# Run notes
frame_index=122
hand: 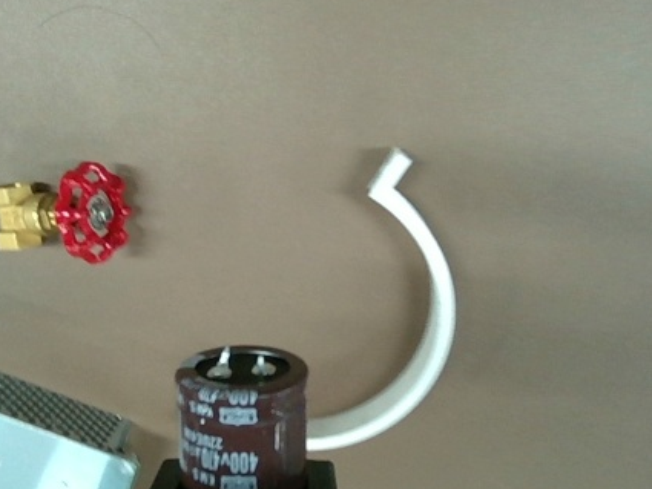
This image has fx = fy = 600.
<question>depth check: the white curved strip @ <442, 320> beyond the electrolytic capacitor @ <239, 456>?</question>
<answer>Yes.</answer>
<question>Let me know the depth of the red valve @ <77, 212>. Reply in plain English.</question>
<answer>Around 28.3 cm.</answer>
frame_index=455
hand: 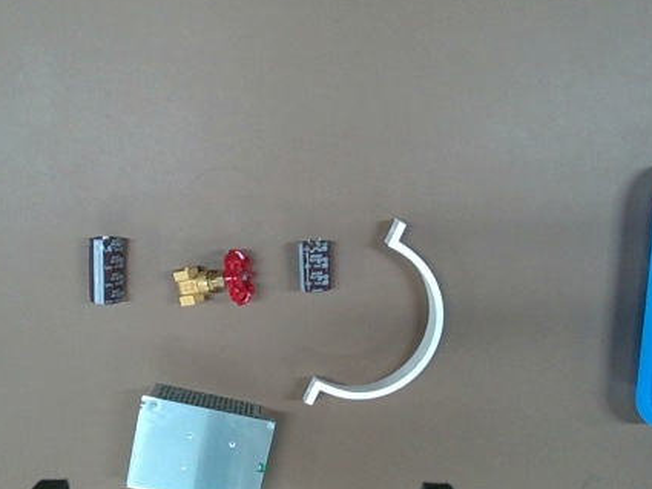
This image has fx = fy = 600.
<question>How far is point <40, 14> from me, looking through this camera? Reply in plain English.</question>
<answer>About 53.4 cm from the camera.</answer>
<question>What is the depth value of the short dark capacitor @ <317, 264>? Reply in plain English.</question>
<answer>Its depth is about 55.4 cm.</answer>
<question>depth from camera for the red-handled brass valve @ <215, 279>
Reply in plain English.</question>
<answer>It's 54.9 cm away.</answer>
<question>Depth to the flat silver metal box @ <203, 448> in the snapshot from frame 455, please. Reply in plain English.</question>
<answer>It's roughly 55.2 cm from the lens.</answer>
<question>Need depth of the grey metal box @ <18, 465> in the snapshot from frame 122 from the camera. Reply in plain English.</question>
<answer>Estimated at 32.3 cm.</answer>
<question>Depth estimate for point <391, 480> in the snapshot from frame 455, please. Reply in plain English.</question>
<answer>Approximately 61.4 cm.</answer>
